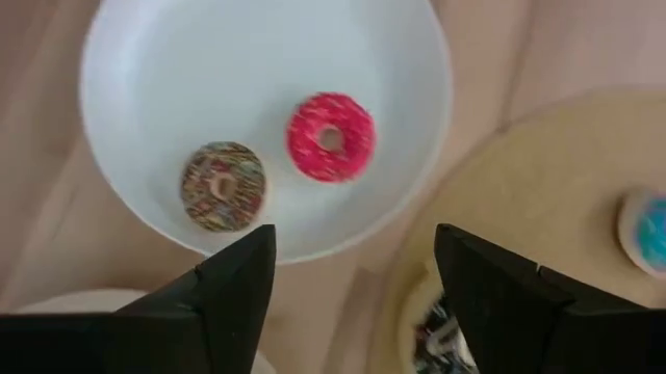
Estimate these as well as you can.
Moving the center of a region of interest from the red donut at (330, 137) over to the brown sprinkled donut at (223, 186), is the horizontal move to the left or right?
left

Suppose someone at the camera is told the brown sprinkled donut at (223, 186) is leftward of the red donut at (330, 137). Were they told the truth?
yes

